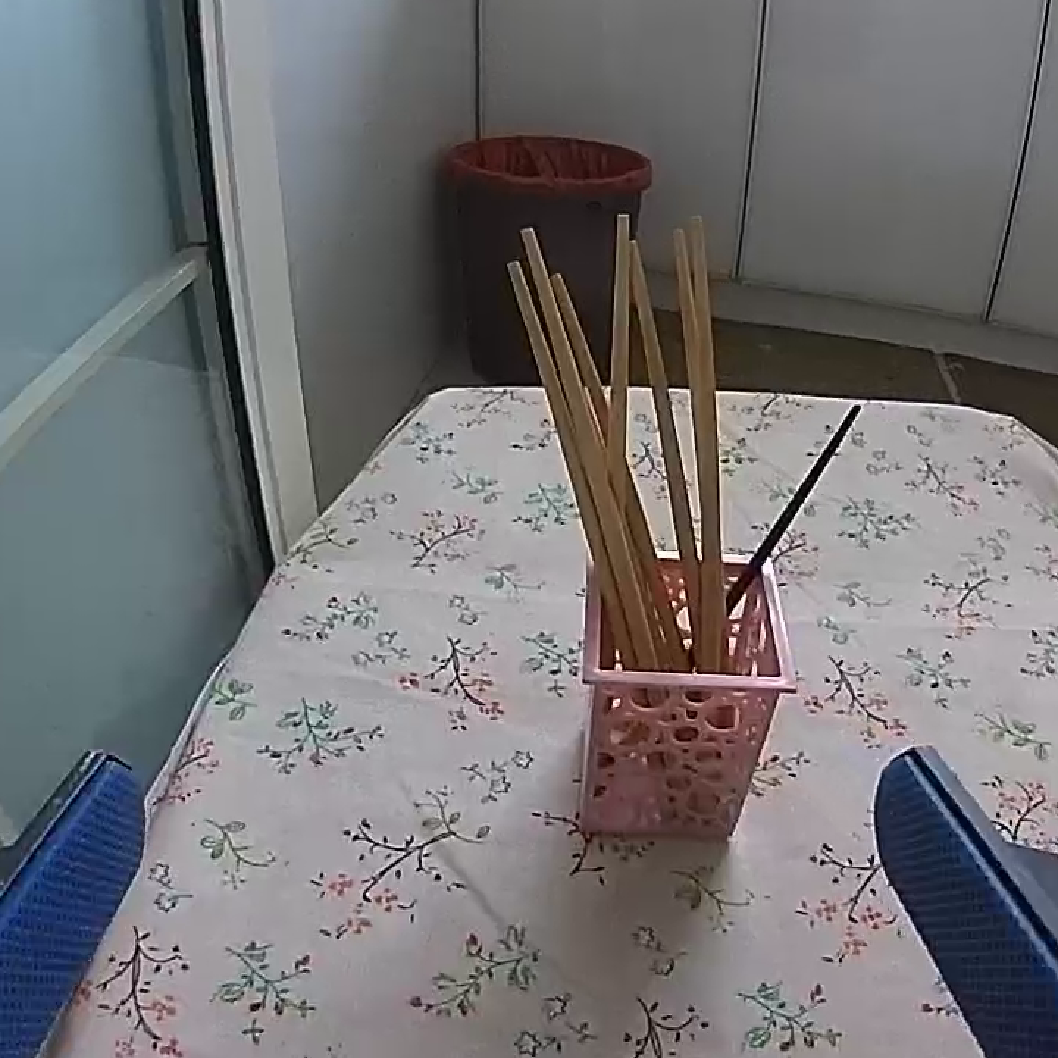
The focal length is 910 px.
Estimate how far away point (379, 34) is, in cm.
84.8
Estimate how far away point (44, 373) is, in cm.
31.8
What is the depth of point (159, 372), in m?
0.412
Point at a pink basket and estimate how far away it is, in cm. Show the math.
Position in the image: (673, 741)
Endpoints: (590, 700), (775, 704)
Apparent size = sqrt((775 - 590)^2 + (704 - 700)^2) = 185 px
Actual size: about 6.8 cm
Distance = focal length * actual size / apparent size = 910 * 6.8 / 185 = 33.4 cm
